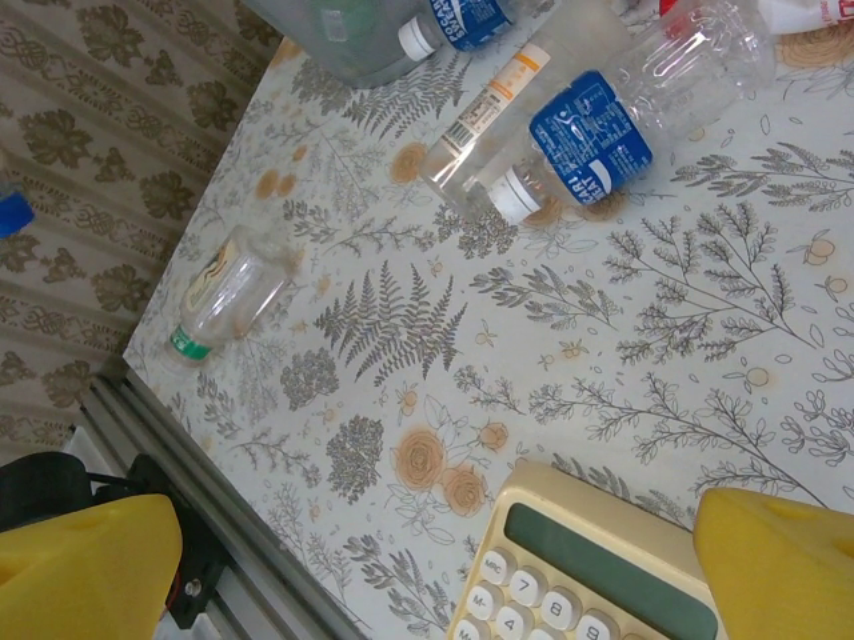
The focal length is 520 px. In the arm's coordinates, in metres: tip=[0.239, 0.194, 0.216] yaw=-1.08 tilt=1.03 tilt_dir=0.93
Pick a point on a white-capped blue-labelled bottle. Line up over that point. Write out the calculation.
White-capped blue-labelled bottle: pixel (463, 23)
Where the gripper would land: (675, 545)
Offset right in the image ≈ -0.071 m
Offset up in the image ≈ 0.376 m
Image right, in the arm's axes = (cos(yaw), sin(yaw)) = (cos(-1.08), sin(-1.08)) = (0.471, -0.882)
Image up, in the arm's axes = (-sin(yaw), cos(yaw)) = (0.882, 0.471)
Move = offset right × image right + offset up × image up = -0.071 × (0.471, -0.882) + 0.376 × (0.882, 0.471) = (0.298, 0.240) m
Target = tip + move = (0.239, 0.194) + (0.298, 0.240) = (0.537, 0.434) m
Distance to move = √(0.298² + 0.240²) = 0.383 m
Lined up to begin with (within 0.02 m)? 0.383 ≥ 0.02, so no
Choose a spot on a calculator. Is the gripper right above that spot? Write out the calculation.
Calculator: pixel (574, 563)
Where the gripper would land: (675, 545)
Offset right in the image ≈ -0.048 m
Offset up in the image ≈ -0.006 m
Image right, in the arm's axes = (cos(yaw), sin(yaw)) = (cos(-1.08), sin(-1.08)) = (0.471, -0.882)
Image up, in the arm's axes = (-sin(yaw), cos(yaw)) = (0.882, 0.471)
Move = offset right × image right + offset up × image up = -0.048 × (0.471, -0.882) + (-0.006) × (0.882, 0.471) = (-0.028, 0.040) m
Target = tip + move = (0.239, 0.194) + (-0.028, 0.040) = (0.211, 0.234) m
Distance to move = √((-0.028)² + 0.040²) = 0.049 m
Lined up (within 0.02 m)? 0.049 ≥ 0.02, so no
